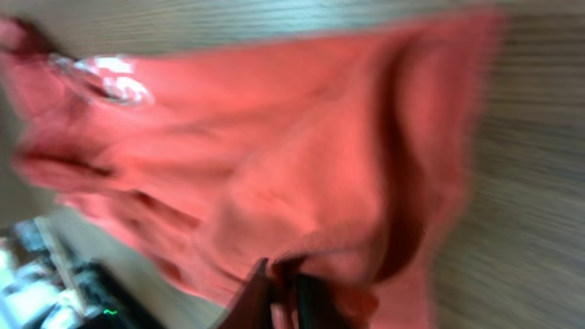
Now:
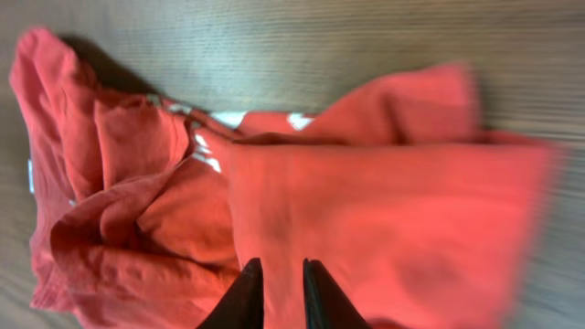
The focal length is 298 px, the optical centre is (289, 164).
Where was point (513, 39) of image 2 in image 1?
out of view
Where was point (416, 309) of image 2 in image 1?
hidden
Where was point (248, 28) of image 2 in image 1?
out of view
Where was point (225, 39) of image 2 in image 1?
out of view
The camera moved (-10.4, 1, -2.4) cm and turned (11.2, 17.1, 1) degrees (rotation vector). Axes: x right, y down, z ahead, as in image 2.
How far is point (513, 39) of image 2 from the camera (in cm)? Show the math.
Same point in image 1: out of view, so can't triangulate
Depth ≈ 13.5 cm
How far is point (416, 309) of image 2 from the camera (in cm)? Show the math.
Same point in image 1: hidden, so can't triangulate
Depth ≈ 15.8 cm
